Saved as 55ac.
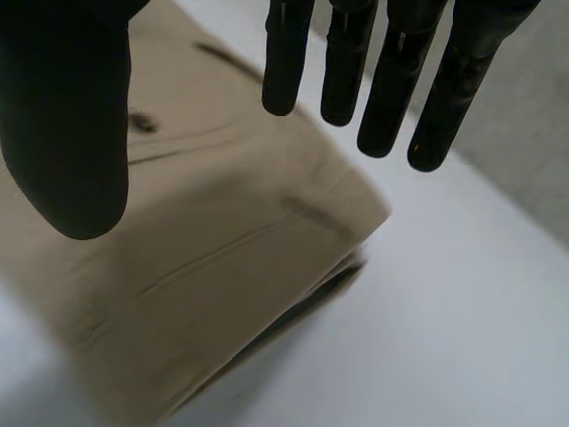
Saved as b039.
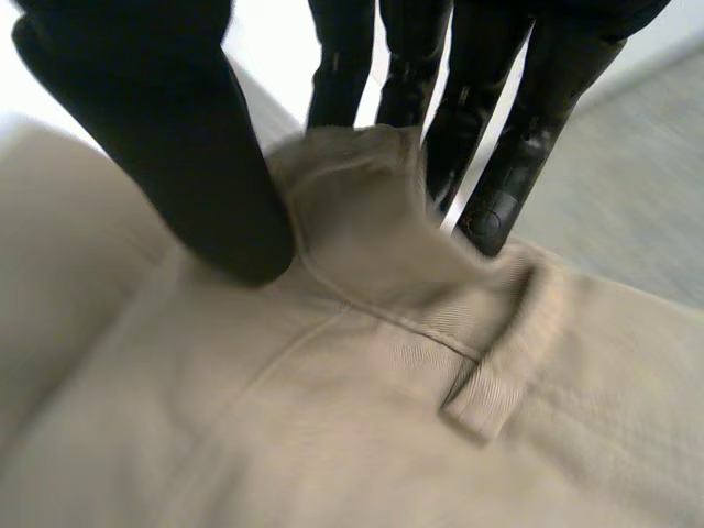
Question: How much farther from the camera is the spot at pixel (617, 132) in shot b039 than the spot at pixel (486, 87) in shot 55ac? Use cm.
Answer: 17cm

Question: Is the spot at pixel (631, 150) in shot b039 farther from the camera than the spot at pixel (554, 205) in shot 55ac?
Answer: yes

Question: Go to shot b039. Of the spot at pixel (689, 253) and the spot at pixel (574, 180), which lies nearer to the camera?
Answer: the spot at pixel (689, 253)

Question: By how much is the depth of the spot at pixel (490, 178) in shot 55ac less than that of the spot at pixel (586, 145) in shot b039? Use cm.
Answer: 16cm

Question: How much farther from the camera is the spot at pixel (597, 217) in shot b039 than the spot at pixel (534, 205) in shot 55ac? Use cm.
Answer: 11cm

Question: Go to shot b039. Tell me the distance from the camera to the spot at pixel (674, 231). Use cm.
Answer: 61cm

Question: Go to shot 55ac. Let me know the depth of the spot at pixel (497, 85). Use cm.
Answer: 56cm

